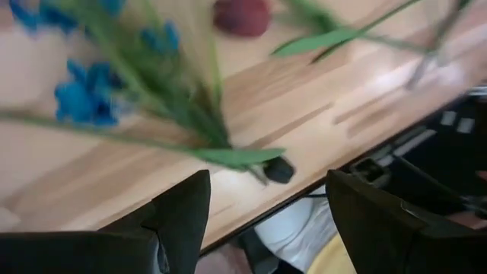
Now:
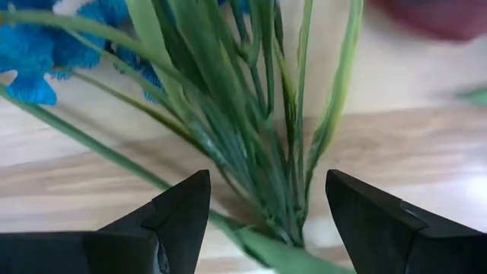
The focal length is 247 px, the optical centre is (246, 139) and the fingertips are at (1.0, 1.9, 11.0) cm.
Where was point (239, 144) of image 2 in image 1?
[180, 110]
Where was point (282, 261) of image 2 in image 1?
[226, 158]
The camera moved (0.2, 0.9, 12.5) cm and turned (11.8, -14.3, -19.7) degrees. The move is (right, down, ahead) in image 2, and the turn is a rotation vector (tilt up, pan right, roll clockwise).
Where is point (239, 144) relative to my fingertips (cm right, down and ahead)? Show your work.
Match in image 1: (180, 110)
Lens distortion: small
Corrected for the turn = (180, 110) rotated by (-11.8, 14.3, 19.7) degrees = (247, 151)
Disparity in x = 247 - 239 = 8 px, too small to triangulate
Depth by eye ~ 12.5 cm
Right of the camera = (x - centre x) * depth / focal length = (239 - 246) * 12.5 / 247 = -0.4 cm
Down from the camera = (y - centre y) * depth / focal length = (144 - 139) * 12.5 / 247 = 0.3 cm
From the fingertips = (right, down, depth) - fingertips = (-0.4, 0.3, 12.5) - (1.0, 1.9, 11.0) = (-1.4, -1.6, 1.5) cm
Is that point where the fingertips would close? no
